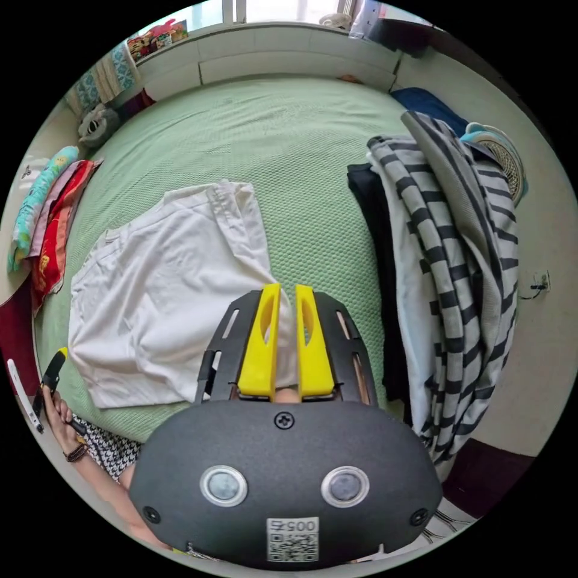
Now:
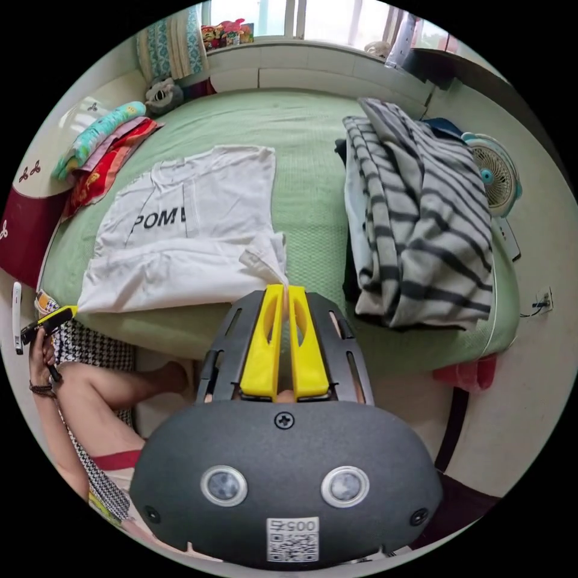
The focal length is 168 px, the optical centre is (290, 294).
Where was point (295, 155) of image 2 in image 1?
[284, 190]
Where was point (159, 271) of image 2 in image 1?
hidden
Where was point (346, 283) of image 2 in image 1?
[385, 383]
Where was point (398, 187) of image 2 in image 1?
[474, 348]
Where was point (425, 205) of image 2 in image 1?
[490, 382]
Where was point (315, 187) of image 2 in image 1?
[329, 250]
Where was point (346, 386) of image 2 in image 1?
moved
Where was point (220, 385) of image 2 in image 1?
on the gripper
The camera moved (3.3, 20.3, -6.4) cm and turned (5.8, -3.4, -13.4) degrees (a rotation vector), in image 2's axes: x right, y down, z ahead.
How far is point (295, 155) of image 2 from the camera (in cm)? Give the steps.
In image 1: (284, 190)
Lens distortion: too large to triangulate
Depth by eye ≈ 34.8 cm
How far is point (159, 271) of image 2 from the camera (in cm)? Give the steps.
In image 1: hidden, so can't triangulate
Depth by eye ≈ 24.1 cm
